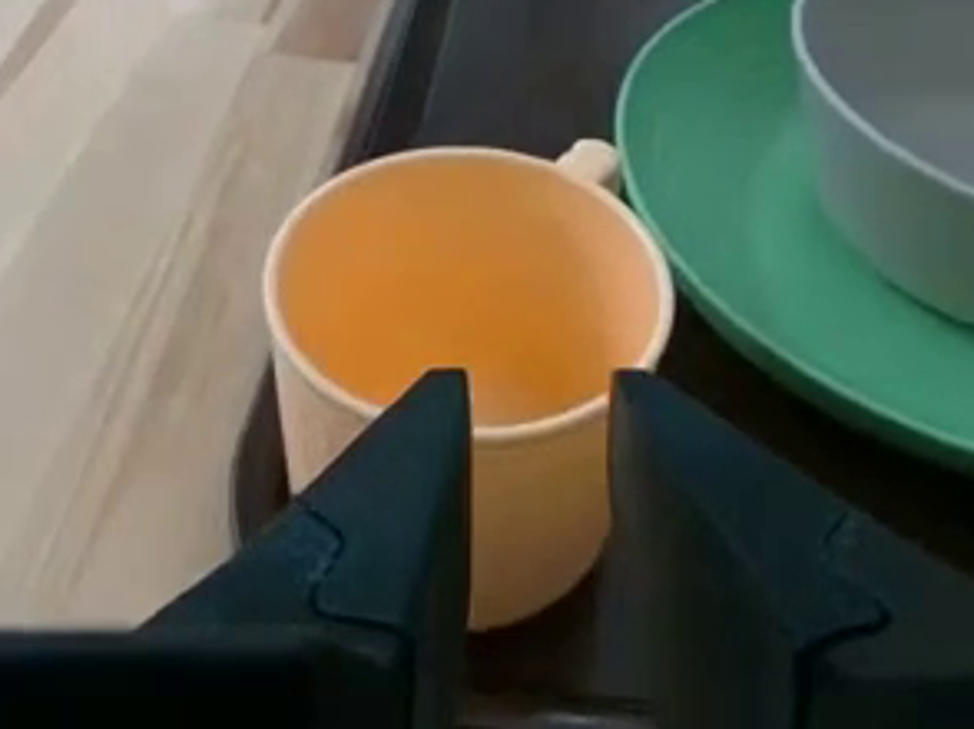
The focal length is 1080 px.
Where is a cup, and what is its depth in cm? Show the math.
Location: (465, 260)
Edges: (450, 149), (510, 619)
Span in pixels = sqrt((510 - 450)^2 + (619 - 149)^2) = 474 px
Real span ≈ 11.0 cm
Distance from the camera = focal length * real span / span in pixels = 1080 * 11.0 / 474 = 25.1 cm
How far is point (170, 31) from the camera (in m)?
0.463
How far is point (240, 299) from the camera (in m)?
0.348
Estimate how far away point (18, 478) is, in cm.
29.5
